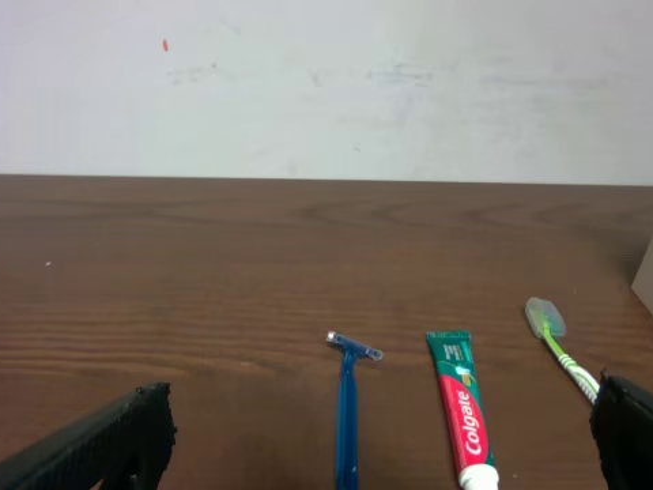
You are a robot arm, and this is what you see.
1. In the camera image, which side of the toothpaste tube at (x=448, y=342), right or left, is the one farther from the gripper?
Right
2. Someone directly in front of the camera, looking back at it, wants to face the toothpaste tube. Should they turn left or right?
Left
